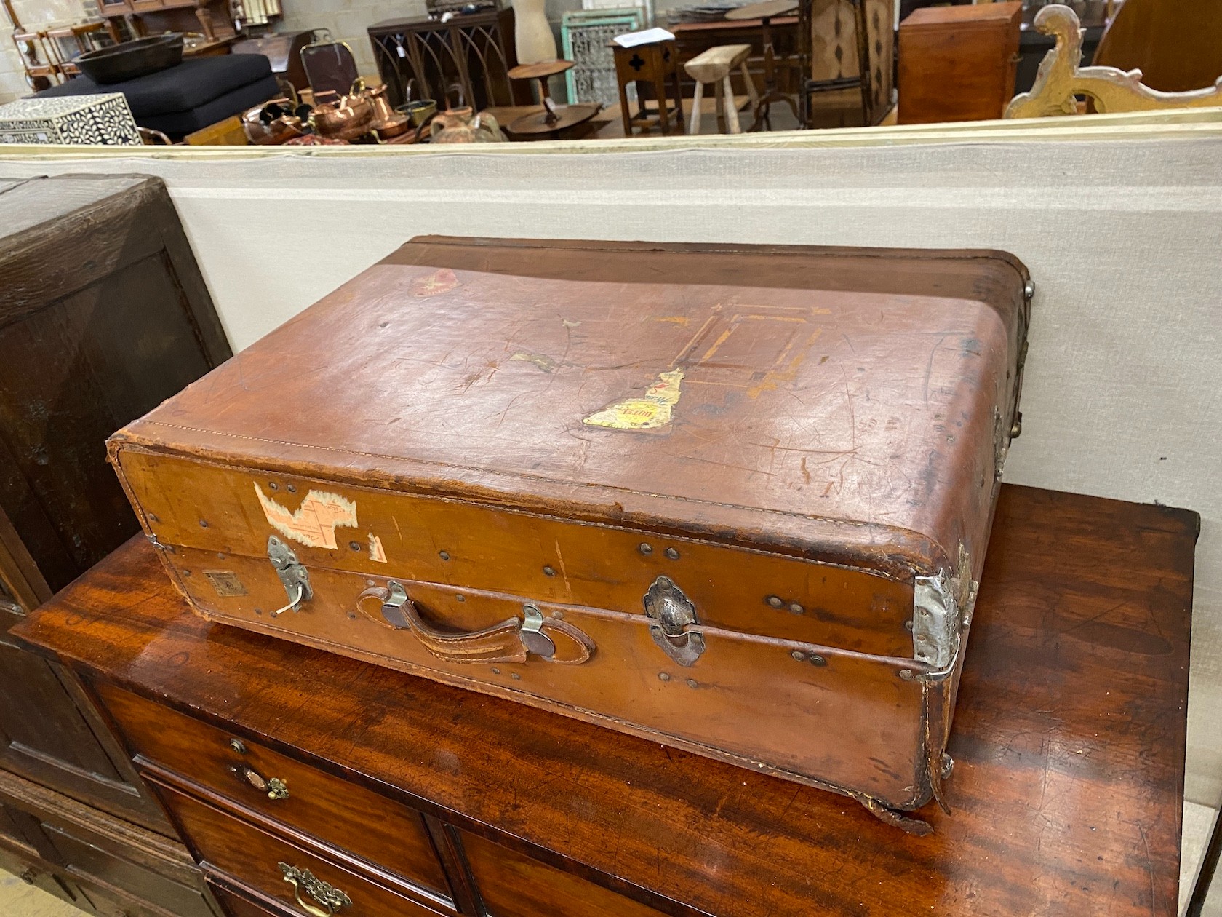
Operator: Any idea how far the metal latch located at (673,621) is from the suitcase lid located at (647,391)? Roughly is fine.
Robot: approx. 0.20 m
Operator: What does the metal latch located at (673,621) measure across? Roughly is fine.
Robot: approx. 0.04 m
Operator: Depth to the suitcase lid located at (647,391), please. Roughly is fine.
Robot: approx. 0.95 m
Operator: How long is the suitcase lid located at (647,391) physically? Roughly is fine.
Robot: approx. 0.75 m
